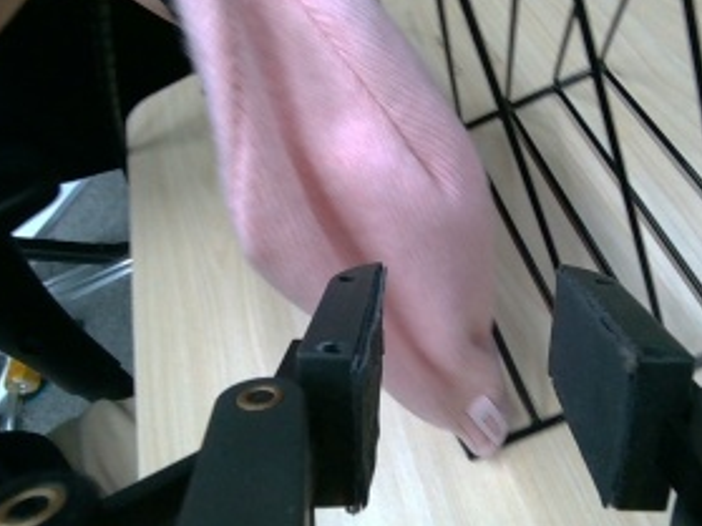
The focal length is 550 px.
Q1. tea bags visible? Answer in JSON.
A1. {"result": false}

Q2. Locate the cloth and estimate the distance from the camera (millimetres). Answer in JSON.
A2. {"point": [348, 154], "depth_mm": 141}

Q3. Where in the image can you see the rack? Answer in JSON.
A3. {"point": [663, 154]}

